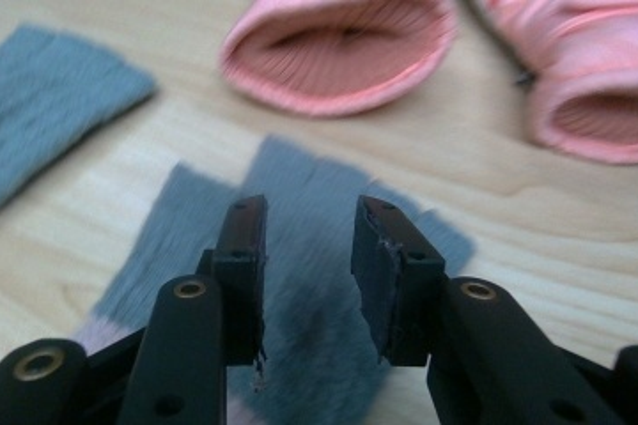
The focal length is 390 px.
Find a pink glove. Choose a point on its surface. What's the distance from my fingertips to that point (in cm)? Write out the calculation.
Where the fingertips would meet: at (302, 234), depth ≈ 11.2 cm
Pink glove: at (323, 57), depth ≈ 17.4 cm
Forward = object depth - fingertip depth = 17.4 - 11.2 = 6.2 cm
Right of the fingertips ≈ 1.4 cm
Down from the fingertips ≈ -7.7 cm
Distance = sqrt(forward^2 + right^2 + down^2) = sqrt(6.2^2 + 1.4^2 + (-7.7)^2) = 10.0 cm
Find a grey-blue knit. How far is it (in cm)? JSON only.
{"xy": [52, 84], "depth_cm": 18.1}
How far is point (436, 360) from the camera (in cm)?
6.9
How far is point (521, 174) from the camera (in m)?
0.175
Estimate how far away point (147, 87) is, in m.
0.184
